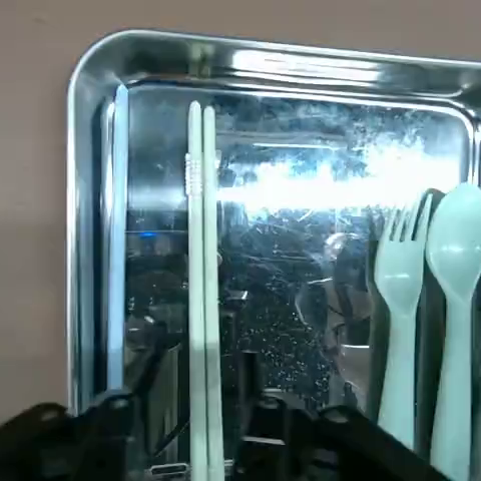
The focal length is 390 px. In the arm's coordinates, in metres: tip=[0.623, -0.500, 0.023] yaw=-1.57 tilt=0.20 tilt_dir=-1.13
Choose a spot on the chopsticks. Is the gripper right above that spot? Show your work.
Chopsticks: at (201, 300)
Spot straight below the gripper: (201, 357)
Gap right in the image ≈ 0.001 m
Gap up in the image ≈ 0.026 m
Image right, in the arm's axes = (cos(yaw), sin(yaw)) = (cos(-1.57), sin(-1.57)) = (0.001, -1.000)
Image up, in the arm's axes = (-sin(yaw), cos(yaw)) = (1.000, 0.001)
Move = gap right × image right + gap up × image up = 0.001 × (0.001, -1.000) + 0.026 × (1.000, 0.001) = (0.026, -0.001) m
Target = tip + move = (0.623, -0.500) + (0.026, -0.001) = (0.649, -0.501) m
Length of the move = √(0.026² + (-0.001)²) = 0.026 m
Lined up (within 0.02 m)? 0.026 ≥ 0.02, so no
